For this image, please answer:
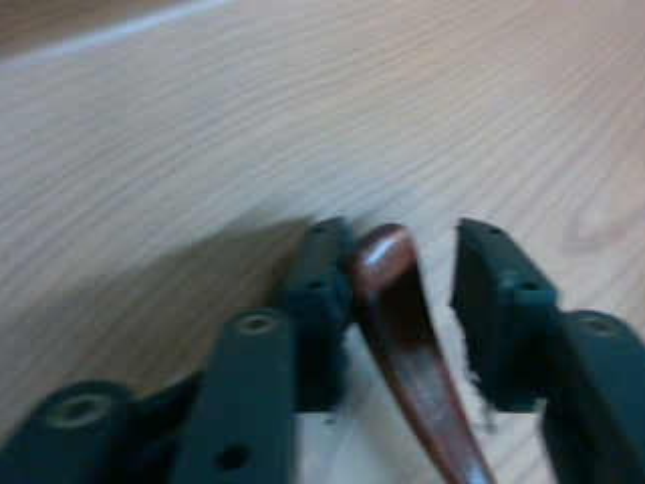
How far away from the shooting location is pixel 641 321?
17.2 cm

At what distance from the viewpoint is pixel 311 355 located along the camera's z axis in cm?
7.4

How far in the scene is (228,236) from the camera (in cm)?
9.8

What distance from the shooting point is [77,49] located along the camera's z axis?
8.7cm

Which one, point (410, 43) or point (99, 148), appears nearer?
point (99, 148)

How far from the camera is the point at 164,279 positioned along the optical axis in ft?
0.302

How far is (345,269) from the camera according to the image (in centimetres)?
8.2

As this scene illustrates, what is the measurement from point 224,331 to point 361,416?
0.057m

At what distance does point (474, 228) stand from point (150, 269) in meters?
0.067

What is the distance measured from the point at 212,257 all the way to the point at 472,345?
0.058 metres

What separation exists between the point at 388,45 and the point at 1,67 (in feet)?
0.288

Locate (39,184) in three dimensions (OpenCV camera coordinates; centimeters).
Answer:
(-5.1, -1.0, 8.4)

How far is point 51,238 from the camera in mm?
84

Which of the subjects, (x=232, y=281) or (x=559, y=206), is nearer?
(x=232, y=281)

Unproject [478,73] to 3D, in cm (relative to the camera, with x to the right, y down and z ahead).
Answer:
(5.1, -5.4, 13.7)

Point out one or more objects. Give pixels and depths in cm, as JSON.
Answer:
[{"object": "wooden tray", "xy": [238, 132], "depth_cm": 10.1}]

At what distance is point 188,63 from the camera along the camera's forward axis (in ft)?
0.318

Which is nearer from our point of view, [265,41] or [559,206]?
[265,41]
